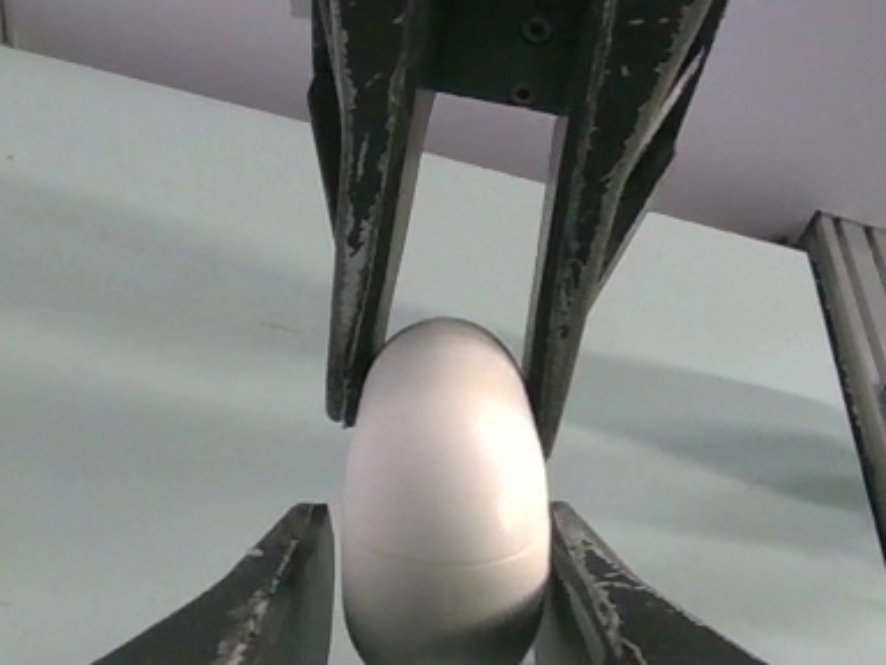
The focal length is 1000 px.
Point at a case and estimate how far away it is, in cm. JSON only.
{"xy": [448, 511], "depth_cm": 11.3}
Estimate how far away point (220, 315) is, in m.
0.618
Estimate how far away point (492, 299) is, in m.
0.691
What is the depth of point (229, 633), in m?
0.093
